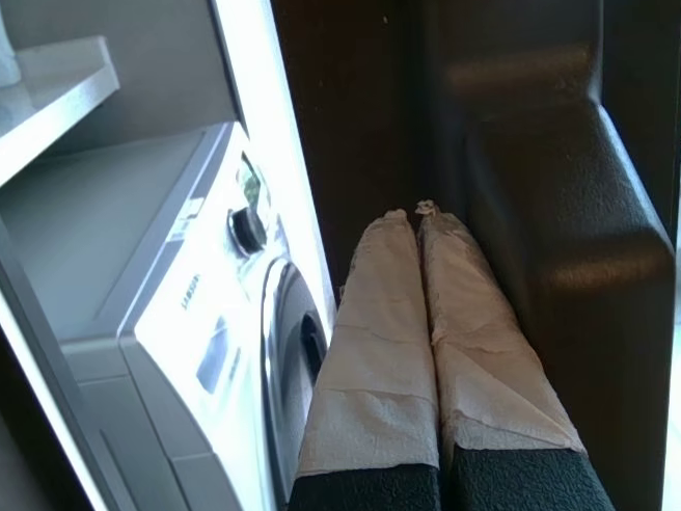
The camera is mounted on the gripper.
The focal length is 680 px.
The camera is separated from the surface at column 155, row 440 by 59.9 centimetres.
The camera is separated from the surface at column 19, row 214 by 86.0 centimetres.
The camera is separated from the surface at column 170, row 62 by 110.0 centimetres.
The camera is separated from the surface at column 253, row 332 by 79.7 centimetres.
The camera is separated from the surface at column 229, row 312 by 74.5 centimetres.
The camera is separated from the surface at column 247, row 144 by 104.3 centimetres.
